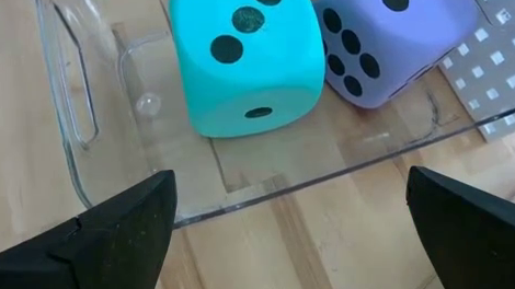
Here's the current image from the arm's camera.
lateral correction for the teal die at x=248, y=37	left
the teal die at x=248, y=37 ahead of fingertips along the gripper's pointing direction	9.9 centimetres
